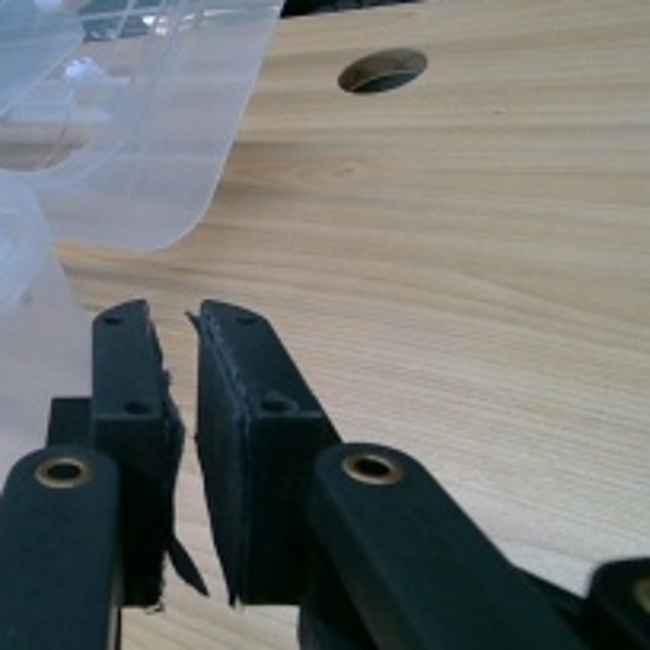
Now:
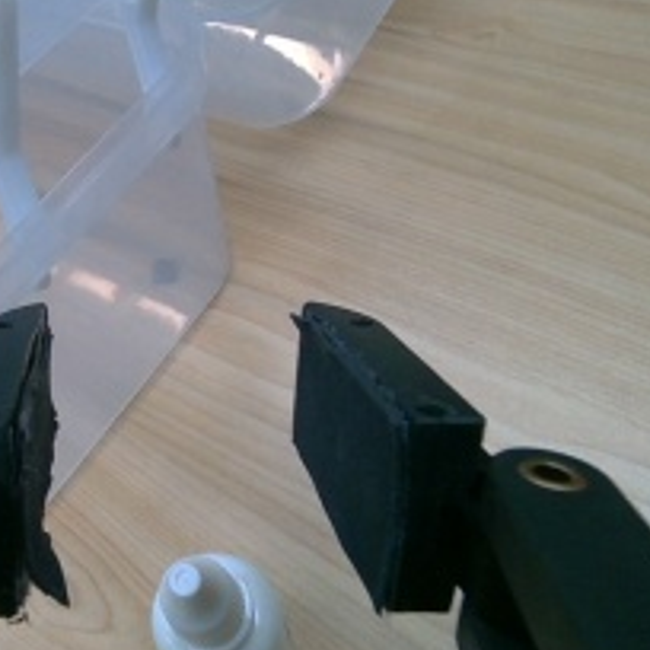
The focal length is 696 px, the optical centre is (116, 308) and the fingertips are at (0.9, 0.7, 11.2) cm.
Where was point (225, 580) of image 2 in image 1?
out of view
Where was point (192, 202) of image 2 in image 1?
[61, 348]
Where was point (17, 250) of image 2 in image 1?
out of view
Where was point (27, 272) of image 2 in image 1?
out of view
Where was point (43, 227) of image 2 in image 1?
out of view
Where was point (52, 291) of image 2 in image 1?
out of view
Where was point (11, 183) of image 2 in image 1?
out of view
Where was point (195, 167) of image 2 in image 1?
[61, 316]
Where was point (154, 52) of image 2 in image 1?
out of view
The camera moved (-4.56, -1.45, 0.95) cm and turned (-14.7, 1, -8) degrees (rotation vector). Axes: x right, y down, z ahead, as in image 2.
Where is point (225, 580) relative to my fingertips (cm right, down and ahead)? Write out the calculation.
Same point in image 1: out of view, so can't triangulate
Depth by eye ≈ 13.9 cm
Right of the camera = (x − centre x) × depth / focal length = (225 − 116) × 13.9 / 696 = 2.2 cm
Down from the camera = (y − centre y) × depth / focal length = (580 − 308) × 13.9 / 696 = 5.4 cm
From the fingertips = (right, down, depth) − fingertips = (2.2, 5.4, 13.9) − (0.9, 0.7, 11.2) = (1.3, 4.7, 2.7) cm
Between the fingers? no
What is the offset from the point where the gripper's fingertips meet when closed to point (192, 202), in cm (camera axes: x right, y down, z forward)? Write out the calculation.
Same point in image 1: (61, 348)
Lens distortion: small
Corrected for the turn = (61, 348) rotated by (14.7, -1, 8) degrees = (55, 159)
Shift in x = 55 − 192 = -137 px
Pixels from centre = 55 − 116 = -61 px
Depth = (focal length × move right − pixels from centre × move ahead) / shift = (696 × (-4.56) − (-61) × 0.95) / (-137) = (-3173.76 − (-57.95)) / (-137) = -3115.81 / (-137) = 22.7 cm
Right of the camera = (x − centre x) × depth / focal length = (192 − 116) × 22.7 / 696 = 2.5 cm
Down from the camera = (y − centre y) × depth / focal length = (202 − 308) × 22.7 / 696 = -3.5 cm
From the fingertips = (right, down, depth) − fingertips = (2.5, -3.5, 22.7) − (0.9, 0.7, 11.2) = (1.6, -4.2, 11.5) cm
Between the fingers? no
